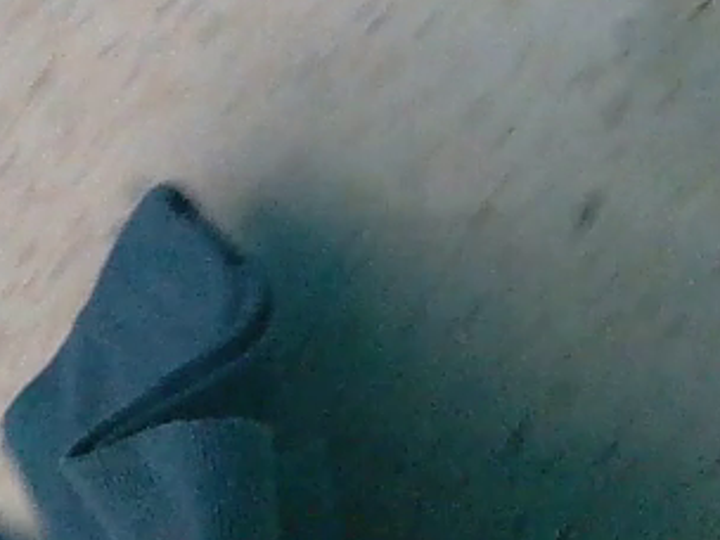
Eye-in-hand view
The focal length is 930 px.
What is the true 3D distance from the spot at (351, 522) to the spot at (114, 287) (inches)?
2.1 in
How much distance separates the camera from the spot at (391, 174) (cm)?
13.8 cm
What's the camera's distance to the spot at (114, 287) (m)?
0.145 m
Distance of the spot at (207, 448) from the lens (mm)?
102 mm
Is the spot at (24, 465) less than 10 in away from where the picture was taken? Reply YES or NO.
YES
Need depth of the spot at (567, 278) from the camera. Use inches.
5.2 in
